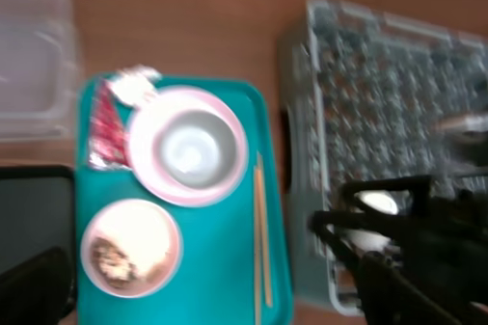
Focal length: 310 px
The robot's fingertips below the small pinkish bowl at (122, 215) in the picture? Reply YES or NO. YES.
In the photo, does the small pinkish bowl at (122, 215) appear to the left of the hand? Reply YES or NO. YES.
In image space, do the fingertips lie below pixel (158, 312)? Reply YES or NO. NO.
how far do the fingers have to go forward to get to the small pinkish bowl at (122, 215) ~268 mm.
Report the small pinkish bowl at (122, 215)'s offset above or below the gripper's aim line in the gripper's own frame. Down 188 mm.
